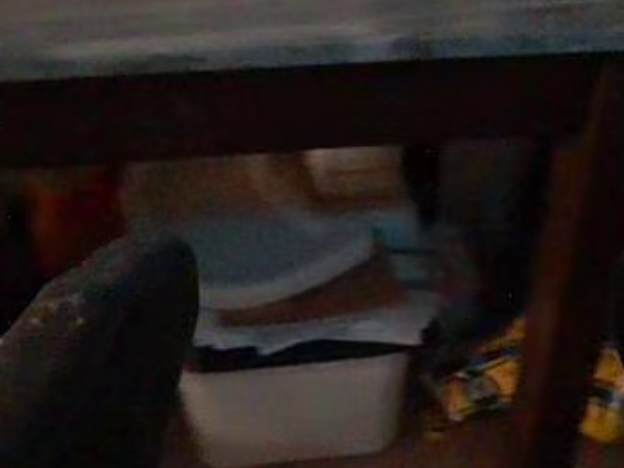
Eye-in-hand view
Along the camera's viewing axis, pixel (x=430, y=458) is 39.1 inches out.
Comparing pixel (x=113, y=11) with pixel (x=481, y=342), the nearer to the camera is pixel (x=113, y=11).
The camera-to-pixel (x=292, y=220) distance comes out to 38.2 inches.
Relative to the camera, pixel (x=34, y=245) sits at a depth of 38.8 inches.
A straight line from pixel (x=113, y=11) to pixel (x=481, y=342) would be 25.7 inches long.
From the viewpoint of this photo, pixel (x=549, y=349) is 26.2 inches away.
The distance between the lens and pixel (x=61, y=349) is 2.7 inches.
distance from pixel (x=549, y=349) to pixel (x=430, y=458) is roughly 15.3 inches
